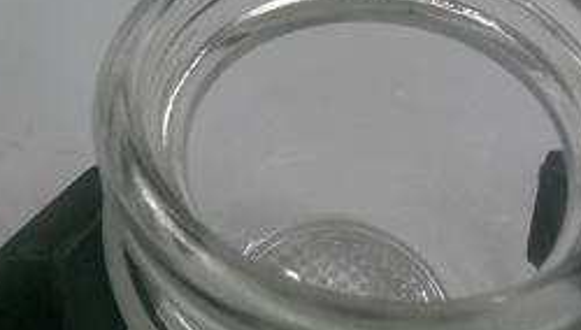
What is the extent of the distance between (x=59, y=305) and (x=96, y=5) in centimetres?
20.0

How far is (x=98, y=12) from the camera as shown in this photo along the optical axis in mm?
231

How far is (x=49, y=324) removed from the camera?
0.222ft

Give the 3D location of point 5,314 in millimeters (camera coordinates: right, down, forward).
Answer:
(-37, 20, 67)

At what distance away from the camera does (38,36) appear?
0.221 m

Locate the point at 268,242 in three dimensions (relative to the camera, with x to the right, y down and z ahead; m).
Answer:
(-0.007, 0.025, 0.162)

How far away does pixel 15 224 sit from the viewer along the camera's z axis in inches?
6.46

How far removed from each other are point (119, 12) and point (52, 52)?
3.6 cm

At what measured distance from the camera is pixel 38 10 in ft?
0.757

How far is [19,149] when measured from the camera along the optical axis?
0.183 m

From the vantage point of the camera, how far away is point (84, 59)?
211mm

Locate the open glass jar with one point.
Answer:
[389, 140]

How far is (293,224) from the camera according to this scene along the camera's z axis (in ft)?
0.546
